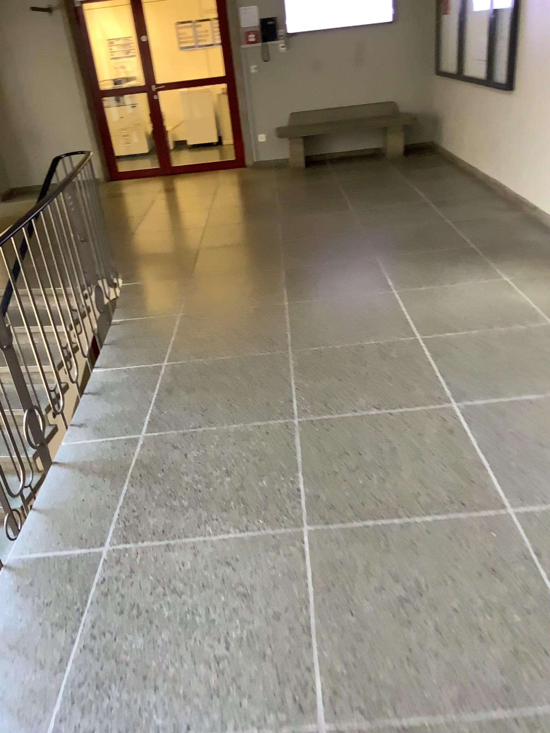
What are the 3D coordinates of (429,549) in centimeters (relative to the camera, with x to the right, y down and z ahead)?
(49, 60, 192)

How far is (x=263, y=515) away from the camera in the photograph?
2152 mm

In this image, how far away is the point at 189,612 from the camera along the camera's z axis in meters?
1.81

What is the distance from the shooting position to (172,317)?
3828 mm

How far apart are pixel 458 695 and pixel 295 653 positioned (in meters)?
0.43

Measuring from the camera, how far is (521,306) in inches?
135

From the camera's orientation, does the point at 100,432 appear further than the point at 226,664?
Yes

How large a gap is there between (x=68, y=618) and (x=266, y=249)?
11.4ft

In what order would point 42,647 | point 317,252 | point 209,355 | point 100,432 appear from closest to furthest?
1. point 42,647
2. point 100,432
3. point 209,355
4. point 317,252

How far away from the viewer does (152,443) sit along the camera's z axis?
2.63 m

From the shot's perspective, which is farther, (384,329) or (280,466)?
(384,329)

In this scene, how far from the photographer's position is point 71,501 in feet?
7.64

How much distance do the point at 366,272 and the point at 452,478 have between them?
2.21 metres

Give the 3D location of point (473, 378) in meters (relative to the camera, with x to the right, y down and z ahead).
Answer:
(0.91, 0.09, 2.80)

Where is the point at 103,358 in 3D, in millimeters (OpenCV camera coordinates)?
(-955, -3, 3406)

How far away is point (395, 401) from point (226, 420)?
760mm

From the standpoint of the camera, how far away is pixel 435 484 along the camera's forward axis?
219cm

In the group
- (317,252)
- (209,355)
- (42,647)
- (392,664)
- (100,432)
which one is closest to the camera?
(392,664)

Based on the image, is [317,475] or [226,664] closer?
[226,664]

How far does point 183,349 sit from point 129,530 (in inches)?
56.2

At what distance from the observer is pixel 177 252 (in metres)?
4.99

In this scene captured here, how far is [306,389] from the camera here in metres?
2.89

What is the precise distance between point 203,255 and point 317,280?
1.19m
